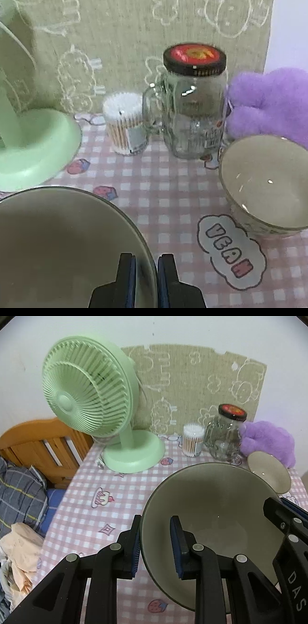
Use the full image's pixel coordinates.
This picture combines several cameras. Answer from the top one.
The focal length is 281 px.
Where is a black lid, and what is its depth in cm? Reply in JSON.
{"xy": [194, 59], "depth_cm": 27.3}
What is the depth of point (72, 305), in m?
0.160
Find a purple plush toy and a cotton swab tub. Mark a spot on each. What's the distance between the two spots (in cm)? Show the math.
Purple plush toy: at (296, 117), depth ≈ 31.3 cm
Cotton swab tub: at (123, 123), depth ≈ 34.3 cm
Offset across the image ≈ 22.2 cm
Depth offset = 34.3 - 31.3 = 3.0 cm
Total distance = √(offset across the image² + depth offset²) = √(22.2² + 3.0²) = 22.4 cm
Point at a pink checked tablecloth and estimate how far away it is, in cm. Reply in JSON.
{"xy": [305, 289], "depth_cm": 24.9}
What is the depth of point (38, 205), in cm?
15.0
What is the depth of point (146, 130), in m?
0.360
